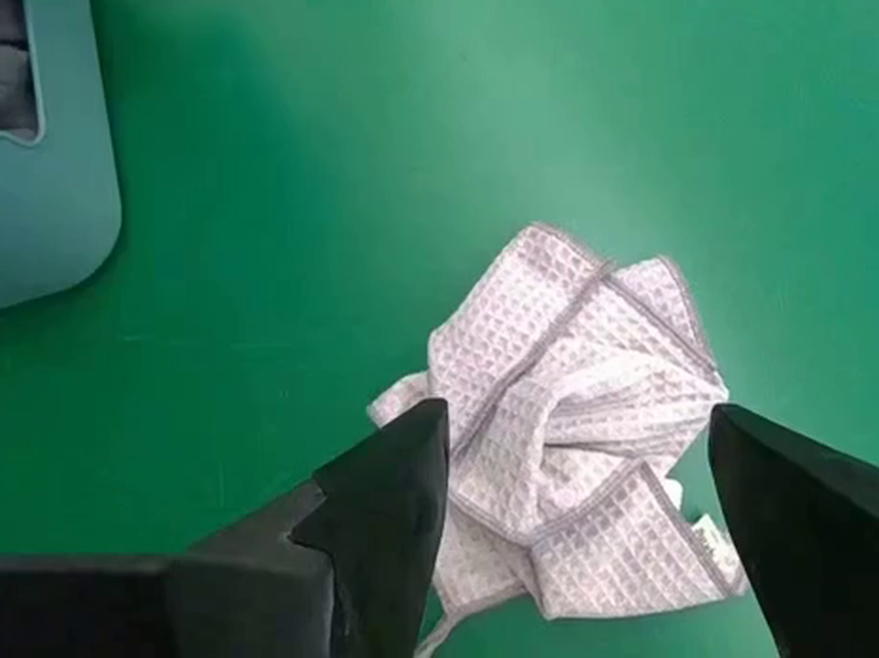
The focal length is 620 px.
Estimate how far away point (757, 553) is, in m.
0.090
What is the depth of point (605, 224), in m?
0.349
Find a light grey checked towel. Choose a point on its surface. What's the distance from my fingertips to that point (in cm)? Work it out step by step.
Where the fingertips would meet: pixel (584, 426), depth ≈ 10.9 cm
Light grey checked towel: pixel (575, 375), depth ≈ 27.4 cm
Ahead = object depth - fingertip depth = 27.4 - 10.9 = 16.5 cm
Right of the fingertips ≈ 1.2 cm
Down from the fingertips ≈ 0.5 cm
Total distance = √(ahead² + right² + down²) = √(16.5² + 1.2² + 0.5²) = 16.6 cm
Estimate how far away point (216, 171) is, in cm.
36.6
